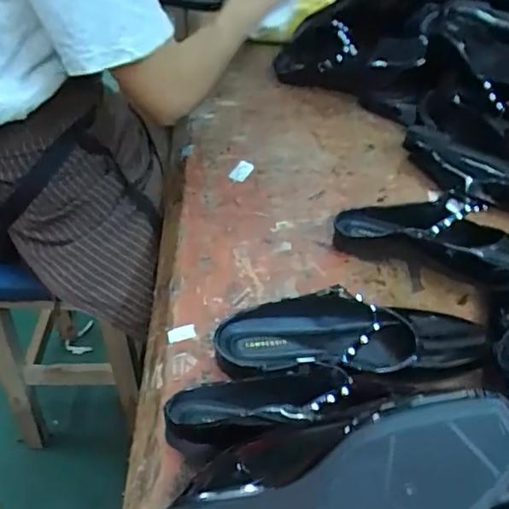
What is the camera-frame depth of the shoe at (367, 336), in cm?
48.7
